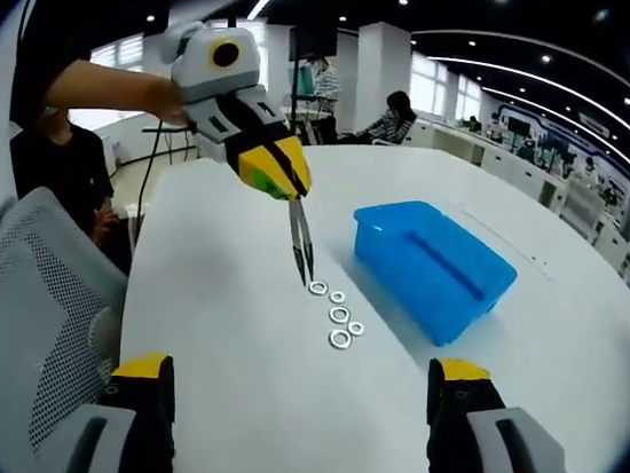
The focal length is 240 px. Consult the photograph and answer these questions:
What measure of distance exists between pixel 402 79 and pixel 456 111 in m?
2.422

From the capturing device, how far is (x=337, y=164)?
59.4 centimetres

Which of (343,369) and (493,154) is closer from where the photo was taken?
(343,369)

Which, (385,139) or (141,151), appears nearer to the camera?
(385,139)

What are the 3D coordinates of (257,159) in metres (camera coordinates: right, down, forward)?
(-0.039, -0.053, 0.157)

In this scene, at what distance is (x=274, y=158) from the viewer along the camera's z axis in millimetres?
162

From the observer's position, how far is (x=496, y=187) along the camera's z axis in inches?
25.51

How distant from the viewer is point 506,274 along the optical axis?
0.196 metres

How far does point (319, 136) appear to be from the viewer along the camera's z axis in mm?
2366

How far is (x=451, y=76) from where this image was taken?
4.281m

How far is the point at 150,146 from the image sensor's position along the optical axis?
331.2 cm

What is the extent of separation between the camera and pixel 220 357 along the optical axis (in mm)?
160

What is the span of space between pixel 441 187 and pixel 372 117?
12.716 feet

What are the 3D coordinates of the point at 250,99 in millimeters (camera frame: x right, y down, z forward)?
(-56, -124, 187)

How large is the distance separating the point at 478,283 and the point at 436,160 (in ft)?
2.310

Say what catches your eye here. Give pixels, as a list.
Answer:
- tweezers [302, 242]
- mesh chair [16, 305]

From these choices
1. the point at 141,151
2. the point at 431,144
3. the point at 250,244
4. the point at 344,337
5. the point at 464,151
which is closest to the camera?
the point at 344,337

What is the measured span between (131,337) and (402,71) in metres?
4.840
